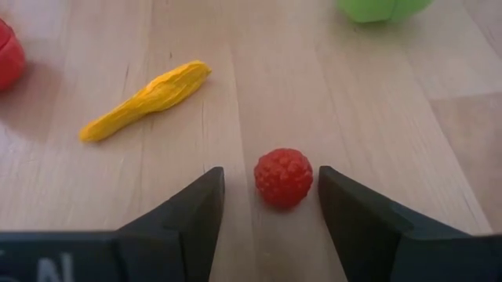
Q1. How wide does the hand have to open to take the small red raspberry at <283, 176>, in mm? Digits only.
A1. 23

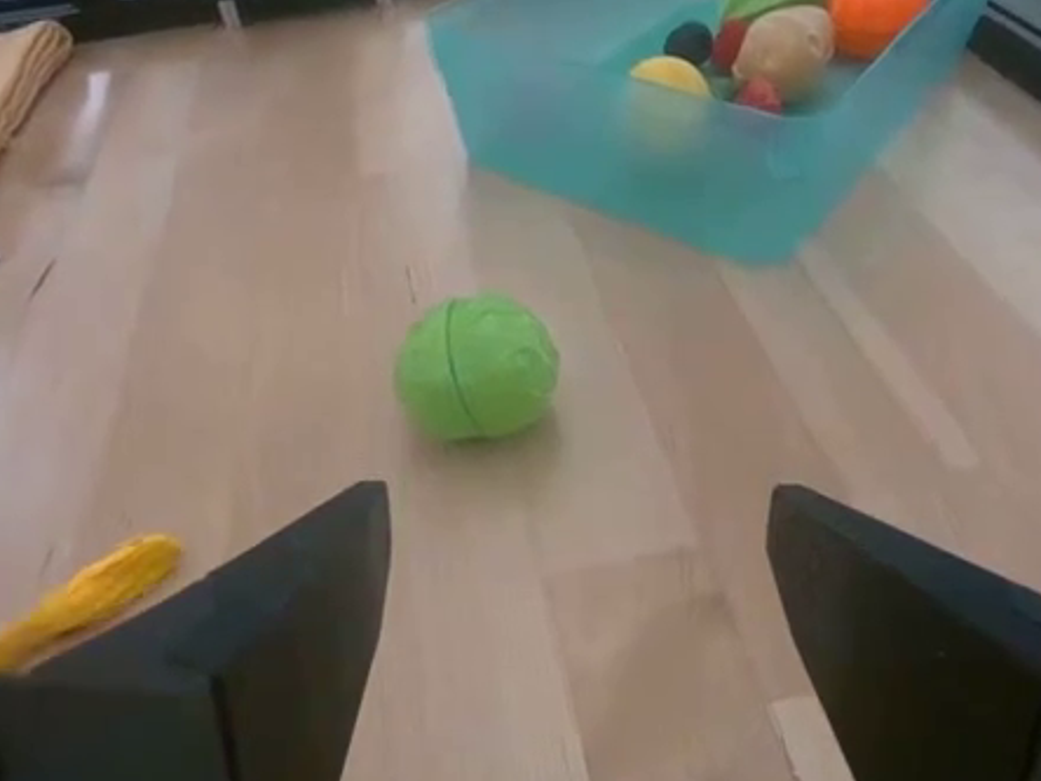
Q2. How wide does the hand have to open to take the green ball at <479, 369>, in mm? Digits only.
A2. 53

